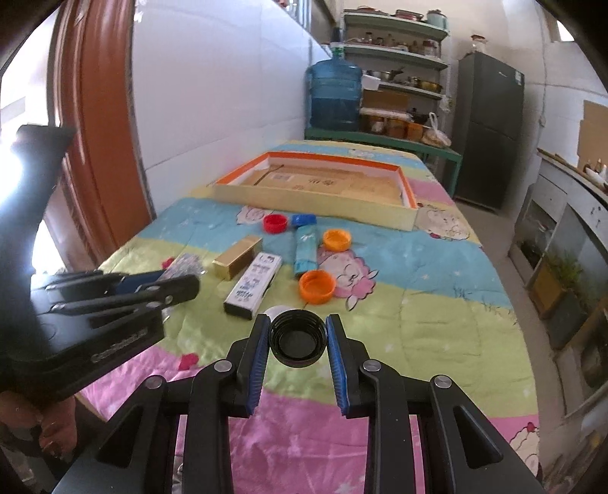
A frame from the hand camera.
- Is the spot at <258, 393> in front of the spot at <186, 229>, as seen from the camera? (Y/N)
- Y.
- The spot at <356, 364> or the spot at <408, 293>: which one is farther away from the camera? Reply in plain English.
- the spot at <408, 293>
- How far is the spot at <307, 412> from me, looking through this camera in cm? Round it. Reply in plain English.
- The depth is 12 cm.
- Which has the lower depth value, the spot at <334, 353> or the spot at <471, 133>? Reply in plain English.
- The spot at <334, 353> is in front.
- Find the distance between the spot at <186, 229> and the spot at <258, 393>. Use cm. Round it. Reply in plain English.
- Straight line: 27 cm.
